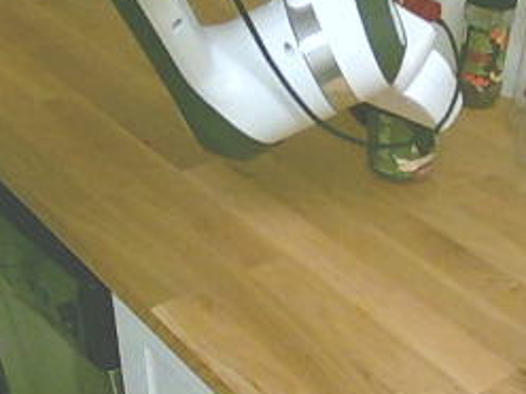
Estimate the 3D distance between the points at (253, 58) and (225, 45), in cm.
2.5
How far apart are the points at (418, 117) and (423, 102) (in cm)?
4.8
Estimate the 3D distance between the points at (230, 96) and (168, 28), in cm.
6.7
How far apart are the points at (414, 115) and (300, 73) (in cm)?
20.2
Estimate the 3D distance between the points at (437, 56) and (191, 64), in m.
0.222
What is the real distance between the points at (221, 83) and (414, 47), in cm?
17.9
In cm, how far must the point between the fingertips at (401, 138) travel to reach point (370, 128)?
3.7
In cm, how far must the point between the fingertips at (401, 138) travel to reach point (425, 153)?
4.5
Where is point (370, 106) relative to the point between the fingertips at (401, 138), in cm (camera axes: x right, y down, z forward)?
-3.4, -3.0, -2.0
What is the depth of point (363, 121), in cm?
89.6
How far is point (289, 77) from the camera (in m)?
0.595
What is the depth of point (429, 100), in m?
0.729
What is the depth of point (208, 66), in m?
0.611
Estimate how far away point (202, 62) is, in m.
0.612
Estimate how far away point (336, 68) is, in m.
0.601
